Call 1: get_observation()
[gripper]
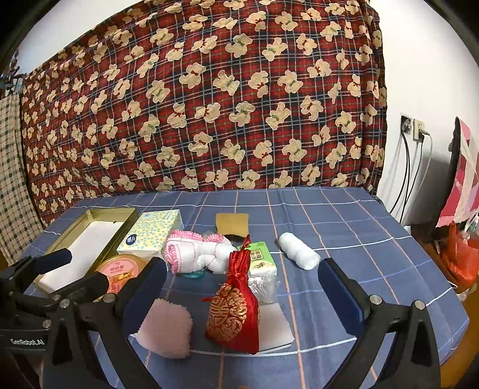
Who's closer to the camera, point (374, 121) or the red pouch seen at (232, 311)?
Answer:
the red pouch seen at (232, 311)
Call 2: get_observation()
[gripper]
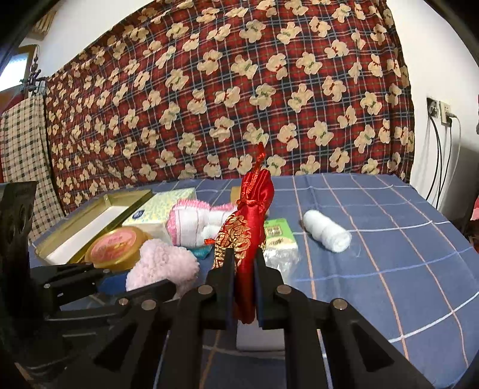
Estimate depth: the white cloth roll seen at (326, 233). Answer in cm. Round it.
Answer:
about 22 centimetres
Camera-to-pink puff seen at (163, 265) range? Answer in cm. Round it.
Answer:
about 13 centimetres
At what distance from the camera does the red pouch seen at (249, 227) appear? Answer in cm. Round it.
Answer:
about 12 centimetres
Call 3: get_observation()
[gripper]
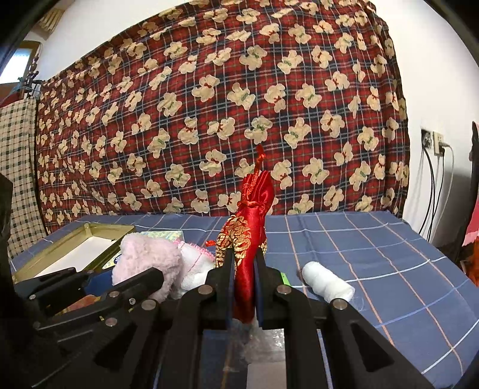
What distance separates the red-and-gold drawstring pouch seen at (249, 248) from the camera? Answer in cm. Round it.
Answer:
about 11 centimetres
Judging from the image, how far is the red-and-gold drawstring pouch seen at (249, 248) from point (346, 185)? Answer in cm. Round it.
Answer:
about 47 centimetres
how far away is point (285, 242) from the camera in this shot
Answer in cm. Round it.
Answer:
about 36 centimetres
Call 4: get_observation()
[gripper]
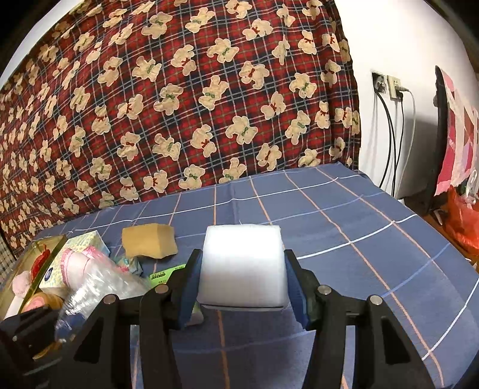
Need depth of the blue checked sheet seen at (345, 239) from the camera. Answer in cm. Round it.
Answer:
about 22 centimetres
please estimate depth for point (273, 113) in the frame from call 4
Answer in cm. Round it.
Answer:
about 39 centimetres
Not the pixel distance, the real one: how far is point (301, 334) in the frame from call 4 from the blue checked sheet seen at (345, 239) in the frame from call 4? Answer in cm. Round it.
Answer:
about 14 centimetres
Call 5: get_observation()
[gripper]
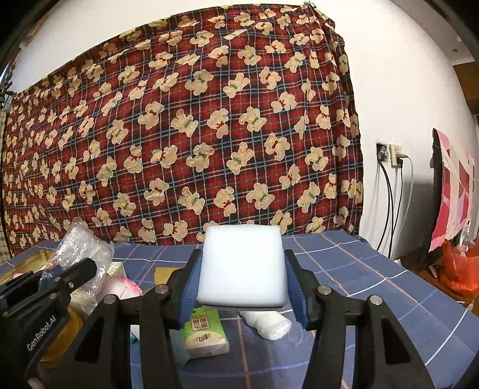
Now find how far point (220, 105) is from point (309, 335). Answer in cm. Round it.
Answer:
about 52 centimetres
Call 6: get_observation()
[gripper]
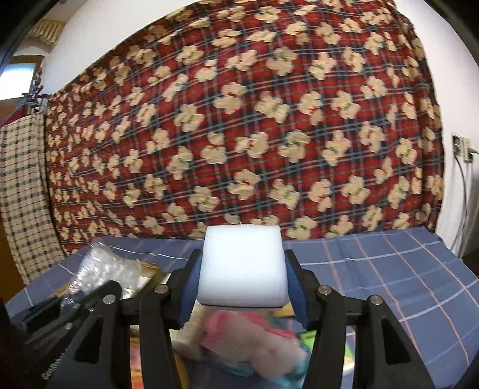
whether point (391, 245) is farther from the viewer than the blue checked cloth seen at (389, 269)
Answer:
yep
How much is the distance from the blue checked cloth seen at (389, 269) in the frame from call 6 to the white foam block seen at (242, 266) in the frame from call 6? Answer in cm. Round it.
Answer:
about 34 centimetres
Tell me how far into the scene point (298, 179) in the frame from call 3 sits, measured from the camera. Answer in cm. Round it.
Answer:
about 48 centimetres
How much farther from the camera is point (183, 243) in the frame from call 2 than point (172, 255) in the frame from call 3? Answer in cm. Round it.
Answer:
6 centimetres
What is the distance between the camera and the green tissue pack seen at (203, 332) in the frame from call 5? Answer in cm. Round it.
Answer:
about 16 centimetres
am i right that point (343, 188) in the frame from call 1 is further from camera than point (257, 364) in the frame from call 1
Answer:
yep
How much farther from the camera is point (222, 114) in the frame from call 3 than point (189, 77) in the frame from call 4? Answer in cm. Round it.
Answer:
10 centimetres
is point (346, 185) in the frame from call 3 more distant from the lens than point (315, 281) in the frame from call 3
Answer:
yep
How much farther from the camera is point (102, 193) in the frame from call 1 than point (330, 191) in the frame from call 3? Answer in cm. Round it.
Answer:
12 centimetres
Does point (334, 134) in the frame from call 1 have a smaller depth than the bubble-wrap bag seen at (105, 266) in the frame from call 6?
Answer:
nope
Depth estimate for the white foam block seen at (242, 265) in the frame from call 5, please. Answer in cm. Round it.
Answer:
about 11 centimetres
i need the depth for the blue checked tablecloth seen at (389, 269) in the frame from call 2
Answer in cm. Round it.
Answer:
about 16 centimetres
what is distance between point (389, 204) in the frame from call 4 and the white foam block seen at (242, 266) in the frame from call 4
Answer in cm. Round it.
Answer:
about 31 centimetres
